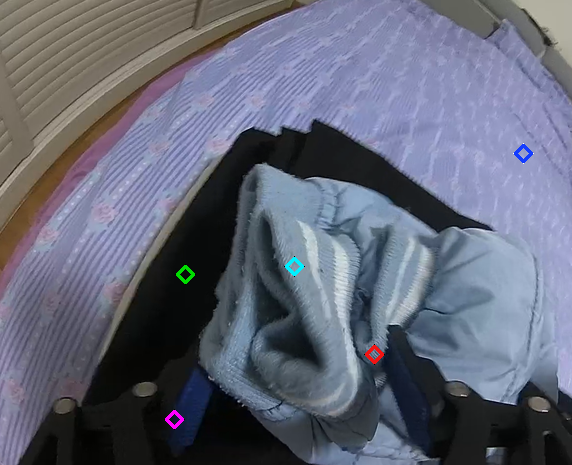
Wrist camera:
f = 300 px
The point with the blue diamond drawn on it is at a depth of 662 mm.
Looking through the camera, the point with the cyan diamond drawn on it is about 86 mm away.
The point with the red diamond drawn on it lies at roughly 88 mm from the camera.
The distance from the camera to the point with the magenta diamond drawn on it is 61 mm.
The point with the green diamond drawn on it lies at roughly 156 mm from the camera.
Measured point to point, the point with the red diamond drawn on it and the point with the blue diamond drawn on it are 933 mm apart.
